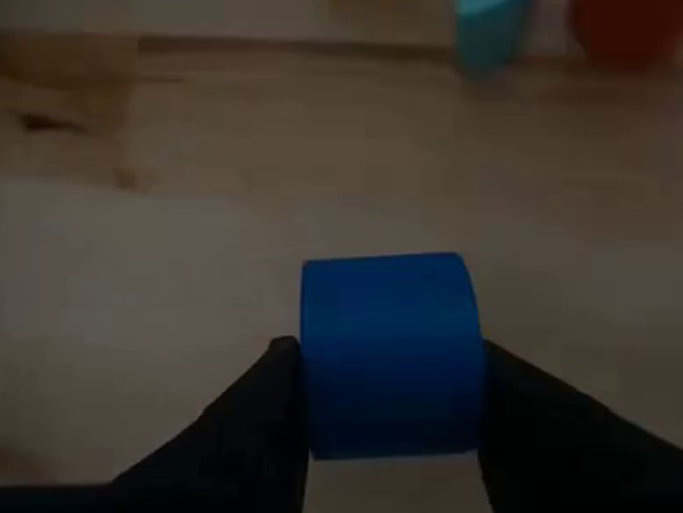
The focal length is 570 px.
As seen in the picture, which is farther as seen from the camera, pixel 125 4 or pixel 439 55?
pixel 125 4

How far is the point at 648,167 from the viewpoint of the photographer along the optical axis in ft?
0.44

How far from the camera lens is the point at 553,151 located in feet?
0.46

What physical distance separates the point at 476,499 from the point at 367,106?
0.337 ft

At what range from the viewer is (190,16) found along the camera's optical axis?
0.16m

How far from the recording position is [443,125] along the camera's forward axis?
0.15 meters

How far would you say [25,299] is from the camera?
0.17 meters

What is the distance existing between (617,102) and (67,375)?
16.5 centimetres

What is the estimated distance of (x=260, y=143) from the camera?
0.16 meters

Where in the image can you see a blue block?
(388, 355)

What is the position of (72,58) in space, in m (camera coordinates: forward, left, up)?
(0.172, 0.081, 0.060)

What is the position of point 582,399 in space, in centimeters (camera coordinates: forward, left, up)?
(7.7, -3.3, -1.9)

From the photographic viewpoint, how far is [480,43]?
0.13 metres

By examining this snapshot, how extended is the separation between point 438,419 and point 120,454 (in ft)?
0.35

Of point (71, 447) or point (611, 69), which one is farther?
point (71, 447)

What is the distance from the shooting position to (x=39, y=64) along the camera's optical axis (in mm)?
174

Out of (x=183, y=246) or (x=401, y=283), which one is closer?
(x=401, y=283)

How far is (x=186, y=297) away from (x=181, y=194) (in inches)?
1.15
